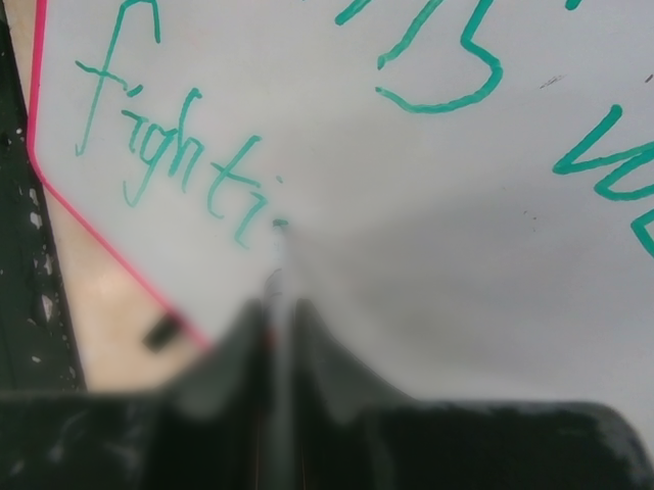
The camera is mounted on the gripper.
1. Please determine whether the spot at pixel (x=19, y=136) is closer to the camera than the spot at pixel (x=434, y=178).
no
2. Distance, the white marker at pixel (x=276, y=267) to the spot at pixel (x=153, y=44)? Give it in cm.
around 10.8 centimeters
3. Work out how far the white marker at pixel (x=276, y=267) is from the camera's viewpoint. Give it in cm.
around 15.9 centimeters
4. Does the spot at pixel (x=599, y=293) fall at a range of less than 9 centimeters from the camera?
no
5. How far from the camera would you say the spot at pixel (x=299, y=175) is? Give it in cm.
around 17.5 centimeters
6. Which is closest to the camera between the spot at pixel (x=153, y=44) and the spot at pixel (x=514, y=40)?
the spot at pixel (x=514, y=40)
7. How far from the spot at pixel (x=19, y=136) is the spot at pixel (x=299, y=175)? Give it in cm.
around 23.9 centimeters
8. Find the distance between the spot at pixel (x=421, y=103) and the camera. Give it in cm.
around 14.0 centimeters
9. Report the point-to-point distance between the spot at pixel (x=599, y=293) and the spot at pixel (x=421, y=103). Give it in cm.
around 8.1 centimeters
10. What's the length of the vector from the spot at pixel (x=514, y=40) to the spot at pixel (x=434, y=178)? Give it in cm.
around 4.6 centimeters
